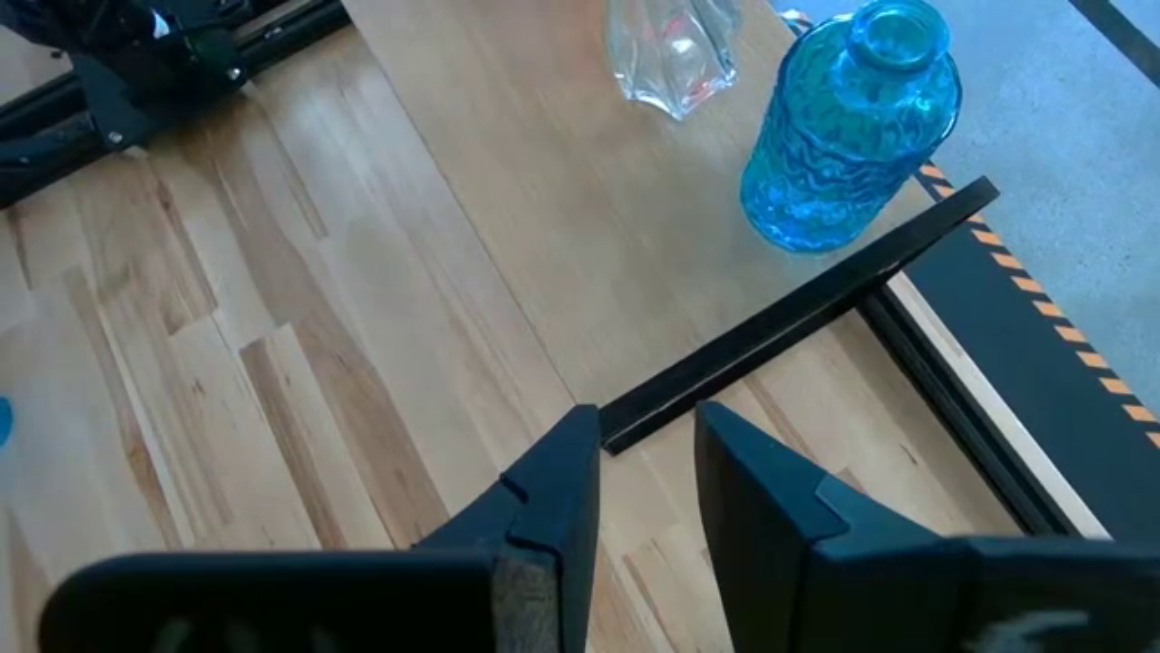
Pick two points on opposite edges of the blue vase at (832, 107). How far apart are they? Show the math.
True size ≈ 6.1 cm
Opposite edges: (782, 62), (909, 176)
Size in the image = √((909 - 782)² + (176 - 62)²) = 171 px
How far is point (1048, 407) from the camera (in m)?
1.167
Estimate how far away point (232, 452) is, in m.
0.426
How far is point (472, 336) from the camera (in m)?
0.435
